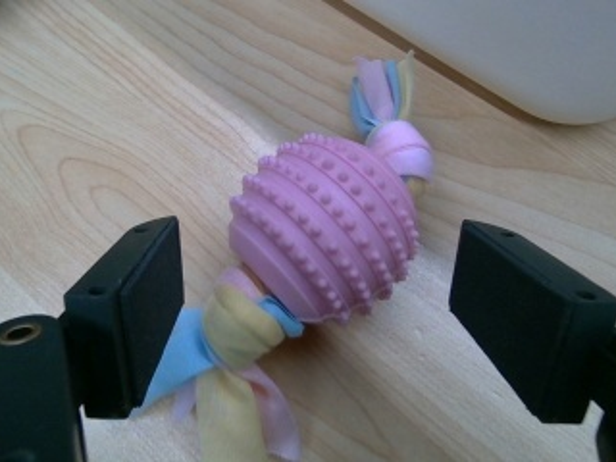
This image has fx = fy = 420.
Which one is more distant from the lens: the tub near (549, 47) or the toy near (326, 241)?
The tub.
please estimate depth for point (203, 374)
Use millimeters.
Around 118 mm.
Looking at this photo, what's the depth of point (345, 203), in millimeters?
Around 110 mm.
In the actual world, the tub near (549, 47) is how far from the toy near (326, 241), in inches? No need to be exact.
Around 4 in.
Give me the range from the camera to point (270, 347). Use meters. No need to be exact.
Around 0.12 m.
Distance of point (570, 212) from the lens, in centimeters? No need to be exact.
Around 17 cm.
